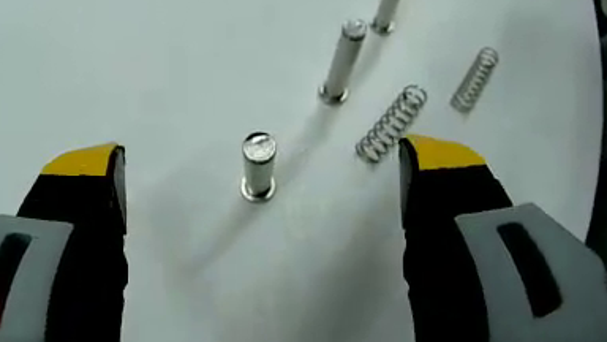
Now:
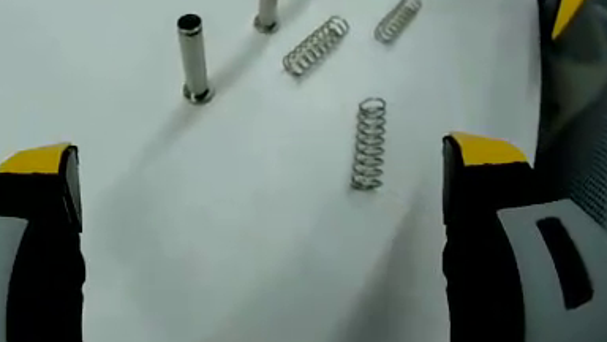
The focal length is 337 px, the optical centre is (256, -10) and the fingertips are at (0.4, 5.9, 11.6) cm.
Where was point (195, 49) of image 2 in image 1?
[261, 173]
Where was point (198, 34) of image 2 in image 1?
[267, 163]
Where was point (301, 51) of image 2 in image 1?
[376, 135]
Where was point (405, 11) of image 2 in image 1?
[482, 70]
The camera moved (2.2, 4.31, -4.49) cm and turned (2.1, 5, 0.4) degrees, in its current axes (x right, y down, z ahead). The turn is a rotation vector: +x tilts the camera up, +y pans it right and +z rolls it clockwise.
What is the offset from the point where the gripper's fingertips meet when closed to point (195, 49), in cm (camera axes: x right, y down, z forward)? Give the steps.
Same point in image 1: (261, 173)
Lens distortion: too large to triangulate
Depth by eye ≈ 15.4 cm
Right of the camera ≈ -2.9 cm
Down from the camera ≈ 2.8 cm
Offset = (right, down, depth) − fingertips = (-2.9, 2.8, 15.4) − (0.4, 5.9, 11.6) = (-3.3, -3.1, 3.8) cm
Would the fingertips close on that exact spot? no
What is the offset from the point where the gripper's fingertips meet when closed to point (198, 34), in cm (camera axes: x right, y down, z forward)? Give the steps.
Same point in image 1: (267, 163)
Lens distortion: too large to triangulate
Depth by eye ≈ 14.9 cm
Right of the camera = (x − centre x) × depth / focal length = (198 − 256) × 14.9 / 337 = -2.6 cm
Down from the camera = (y − centre y) × depth / focal length = (34 − (-10)) × 14.9 / 337 = 1.9 cm
Offset = (right, down, depth) − fingertips = (-2.6, 1.9, 14.9) − (0.4, 5.9, 11.6) = (-3.0, -4.0, 3.3) cm
Would the fingertips close on that exact spot? no
